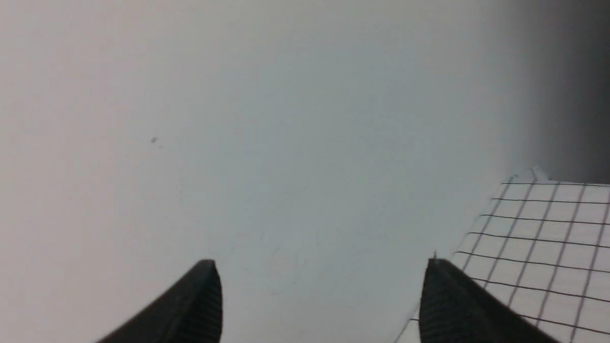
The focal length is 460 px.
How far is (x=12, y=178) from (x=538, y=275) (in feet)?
2.097

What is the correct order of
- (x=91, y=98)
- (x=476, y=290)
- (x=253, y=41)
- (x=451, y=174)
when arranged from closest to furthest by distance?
(x=476, y=290)
(x=91, y=98)
(x=253, y=41)
(x=451, y=174)

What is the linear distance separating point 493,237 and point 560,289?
142 mm

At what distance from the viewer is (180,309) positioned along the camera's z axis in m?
0.089

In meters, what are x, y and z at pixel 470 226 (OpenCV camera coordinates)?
(0.251, 0.084, 0.694)

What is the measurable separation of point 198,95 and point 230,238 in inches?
5.30

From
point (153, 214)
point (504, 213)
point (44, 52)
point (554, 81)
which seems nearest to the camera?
point (44, 52)

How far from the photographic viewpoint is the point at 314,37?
1.585ft

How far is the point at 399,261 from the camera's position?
1.944 feet

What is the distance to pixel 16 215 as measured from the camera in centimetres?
31.8

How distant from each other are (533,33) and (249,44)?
57.6cm

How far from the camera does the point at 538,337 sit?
0.258ft

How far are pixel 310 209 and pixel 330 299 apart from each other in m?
0.110

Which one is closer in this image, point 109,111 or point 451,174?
point 109,111

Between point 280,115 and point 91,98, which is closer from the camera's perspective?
point 91,98

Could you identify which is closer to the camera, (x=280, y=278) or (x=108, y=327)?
(x=108, y=327)

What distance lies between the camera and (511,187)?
76.6cm

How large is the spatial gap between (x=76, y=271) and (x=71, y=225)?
0.036 m

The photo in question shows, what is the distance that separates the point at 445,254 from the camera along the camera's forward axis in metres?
0.655

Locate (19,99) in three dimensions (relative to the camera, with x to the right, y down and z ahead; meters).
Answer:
(-0.193, -0.048, 0.314)

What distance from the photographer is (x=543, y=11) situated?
31.68 inches

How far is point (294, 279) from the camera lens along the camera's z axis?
1.587ft

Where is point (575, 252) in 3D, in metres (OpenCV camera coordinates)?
(0.388, 0.117, 0.654)
